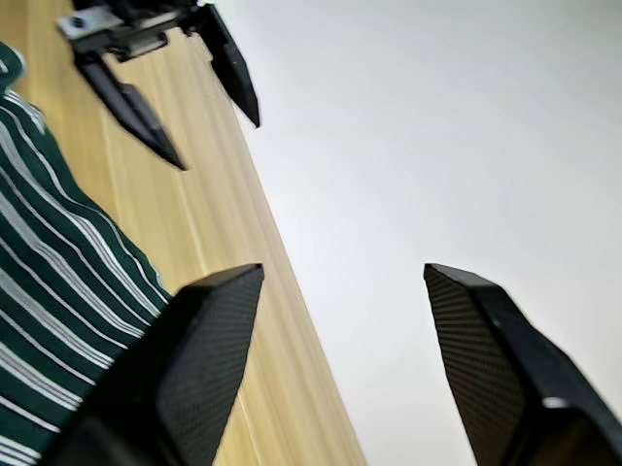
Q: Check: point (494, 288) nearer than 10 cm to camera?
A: Yes
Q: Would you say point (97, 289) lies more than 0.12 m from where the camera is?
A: Yes
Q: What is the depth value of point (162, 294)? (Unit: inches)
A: 11.9 in
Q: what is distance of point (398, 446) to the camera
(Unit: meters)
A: 0.622 m
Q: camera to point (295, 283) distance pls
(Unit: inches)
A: 27.4 in
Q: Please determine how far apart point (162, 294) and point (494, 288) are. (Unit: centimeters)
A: 30.9 cm
